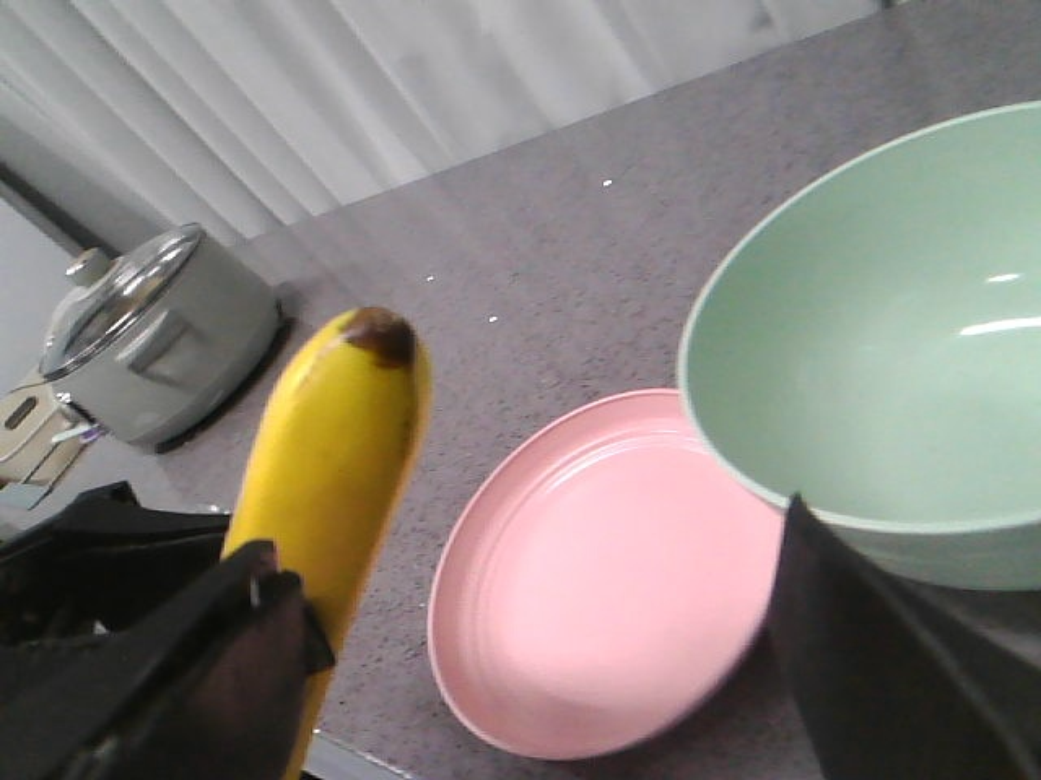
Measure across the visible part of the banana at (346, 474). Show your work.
Real size ≈ 3.4 cm
Endpoints: (255, 438), (399, 495)
Size in the image = √((399 − 255)² + (495 − 438)²) = 155 px
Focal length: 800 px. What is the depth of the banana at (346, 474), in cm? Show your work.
Distance = focal length × real size / size in the image = 800 × 3.4 / 155 = 17.5 cm
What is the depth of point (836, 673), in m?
0.10
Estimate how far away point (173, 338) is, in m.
0.81
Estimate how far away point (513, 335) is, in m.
0.63
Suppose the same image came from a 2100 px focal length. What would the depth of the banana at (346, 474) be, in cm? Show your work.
Distance = focal length × real size / size in the image = 2100 × 3.4 / 155 = 46.1 cm
